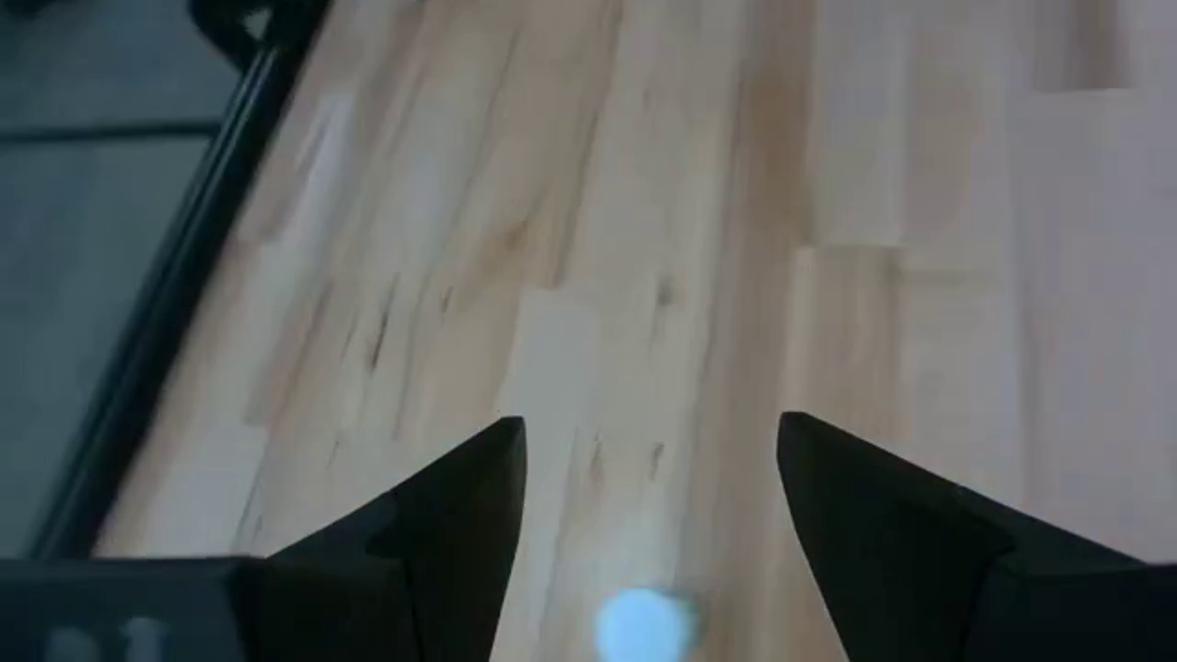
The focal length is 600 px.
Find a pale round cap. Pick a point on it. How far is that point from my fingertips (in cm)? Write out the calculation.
Where the fingertips would meet: pixel (648, 441), depth ≈ 11.0 cm
Pale round cap: pixel (642, 624), depth ≈ 17.8 cm
Ahead = object depth - fingertip depth = 17.8 - 11.0 = 6.8 cm
Right of the fingertips ≈ 0.5 cm
Down from the fingertips ≈ 6.7 cm
Total distance = sqrt(ahead^2 + right^2 + down^2) = sqrt(6.8^2 + 0.5^2 + 6.7^2) = 9.6 cm
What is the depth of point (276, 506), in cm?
30.7
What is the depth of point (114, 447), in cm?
34.5
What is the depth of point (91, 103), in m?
2.057
